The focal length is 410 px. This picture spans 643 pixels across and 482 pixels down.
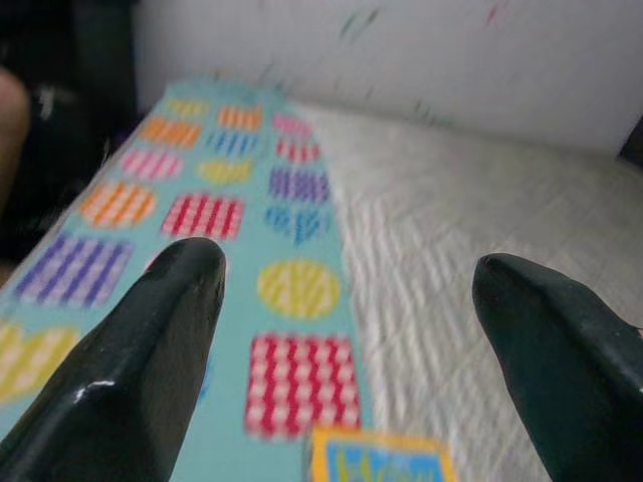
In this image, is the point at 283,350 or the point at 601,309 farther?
the point at 283,350

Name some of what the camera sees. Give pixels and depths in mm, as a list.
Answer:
- book (376,462): 421 mm

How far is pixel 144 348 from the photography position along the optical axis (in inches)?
2.36

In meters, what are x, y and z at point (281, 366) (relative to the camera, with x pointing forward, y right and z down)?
(0.505, -0.056, 0.155)

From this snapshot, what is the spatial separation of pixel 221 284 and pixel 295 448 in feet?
1.27

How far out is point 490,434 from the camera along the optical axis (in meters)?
0.48

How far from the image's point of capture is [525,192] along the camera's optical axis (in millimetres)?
1120

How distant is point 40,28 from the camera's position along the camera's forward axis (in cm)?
90.1

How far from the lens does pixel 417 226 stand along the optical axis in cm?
84.7

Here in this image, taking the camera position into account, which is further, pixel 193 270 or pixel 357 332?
pixel 357 332

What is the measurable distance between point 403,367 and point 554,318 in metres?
0.50

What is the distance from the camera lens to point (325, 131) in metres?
1.19

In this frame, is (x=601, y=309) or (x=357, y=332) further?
(x=357, y=332)

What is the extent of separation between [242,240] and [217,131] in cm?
44.4

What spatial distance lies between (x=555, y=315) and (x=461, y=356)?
0.55 meters

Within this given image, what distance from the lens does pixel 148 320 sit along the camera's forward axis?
0.07m

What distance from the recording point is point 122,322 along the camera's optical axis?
64 mm

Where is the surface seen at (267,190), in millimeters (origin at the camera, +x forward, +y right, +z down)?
(843, -122, -105)
